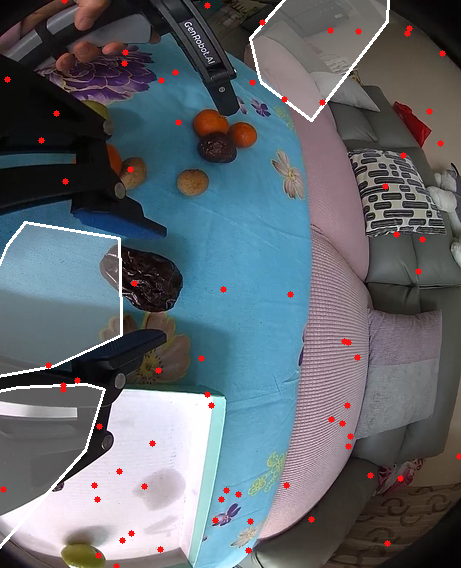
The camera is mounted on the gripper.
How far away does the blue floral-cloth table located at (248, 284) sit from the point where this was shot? 20.7 cm
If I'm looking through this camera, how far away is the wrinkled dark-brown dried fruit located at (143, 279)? 12.3 cm
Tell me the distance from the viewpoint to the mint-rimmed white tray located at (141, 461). 11.7 cm
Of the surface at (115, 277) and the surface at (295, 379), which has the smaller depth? The surface at (115, 277)
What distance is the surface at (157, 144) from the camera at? 16.1 cm
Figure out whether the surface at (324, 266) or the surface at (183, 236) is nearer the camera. The surface at (183, 236)
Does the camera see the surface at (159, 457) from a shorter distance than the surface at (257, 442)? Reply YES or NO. YES
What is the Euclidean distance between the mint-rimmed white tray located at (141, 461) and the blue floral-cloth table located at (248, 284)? 18.5 cm
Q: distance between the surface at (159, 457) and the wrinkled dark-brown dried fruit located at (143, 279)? 14.1 cm
